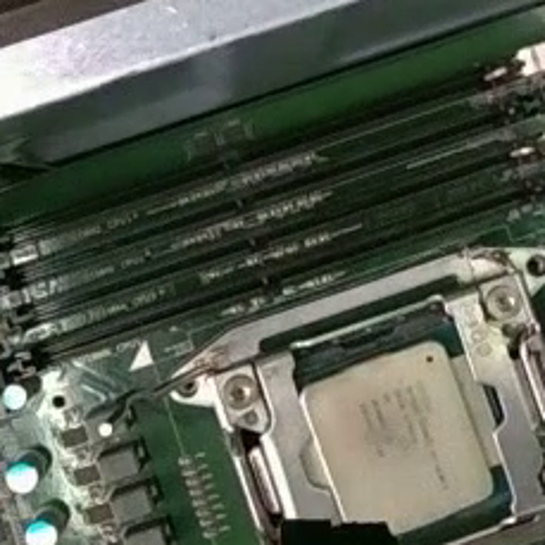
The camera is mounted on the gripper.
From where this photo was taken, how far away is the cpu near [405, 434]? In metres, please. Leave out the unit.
0.231

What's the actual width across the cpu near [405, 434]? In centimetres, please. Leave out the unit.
3.9

